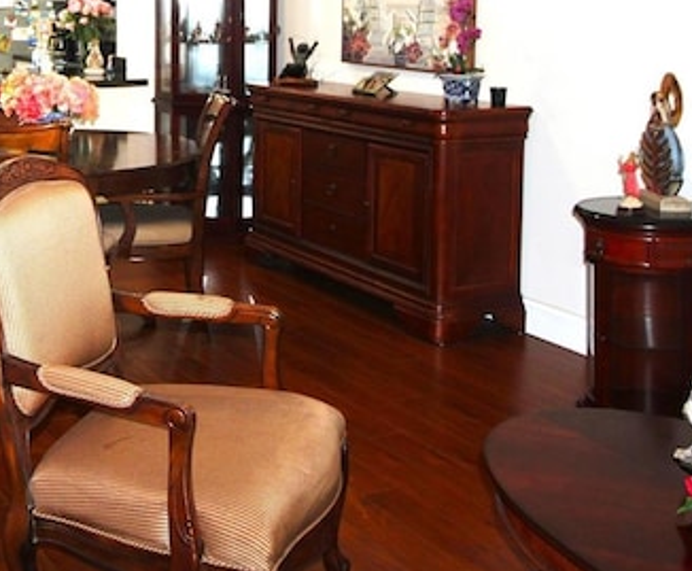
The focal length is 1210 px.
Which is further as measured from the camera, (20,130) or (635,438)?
(20,130)

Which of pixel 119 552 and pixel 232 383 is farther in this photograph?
pixel 232 383

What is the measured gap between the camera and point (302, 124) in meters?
5.88

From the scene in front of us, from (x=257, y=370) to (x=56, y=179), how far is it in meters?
1.99

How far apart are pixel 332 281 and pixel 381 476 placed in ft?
7.91

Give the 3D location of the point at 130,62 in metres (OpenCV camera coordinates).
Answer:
(-1.35, -1.40, 7.62)

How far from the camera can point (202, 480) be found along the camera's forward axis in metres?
2.36

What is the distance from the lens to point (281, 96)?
19.7ft

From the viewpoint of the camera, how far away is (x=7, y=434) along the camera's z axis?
250cm

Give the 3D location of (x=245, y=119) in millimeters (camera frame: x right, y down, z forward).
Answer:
(-584, -961, 7020)

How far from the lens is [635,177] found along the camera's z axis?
398cm

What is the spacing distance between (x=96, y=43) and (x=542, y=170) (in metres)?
3.13

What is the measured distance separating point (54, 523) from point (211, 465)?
1.14 feet

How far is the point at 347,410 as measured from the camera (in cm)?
420

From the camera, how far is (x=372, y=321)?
536cm

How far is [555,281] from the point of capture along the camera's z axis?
5000 mm

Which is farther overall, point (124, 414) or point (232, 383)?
point (232, 383)

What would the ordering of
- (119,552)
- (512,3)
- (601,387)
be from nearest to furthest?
(119,552) → (601,387) → (512,3)

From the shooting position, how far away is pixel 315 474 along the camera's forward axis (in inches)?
98.1

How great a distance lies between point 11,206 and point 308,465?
32.0 inches

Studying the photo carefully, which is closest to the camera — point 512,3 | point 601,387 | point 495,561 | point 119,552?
point 119,552

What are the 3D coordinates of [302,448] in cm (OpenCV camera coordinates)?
(-9, 33, 252)

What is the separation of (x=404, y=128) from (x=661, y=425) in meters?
2.69
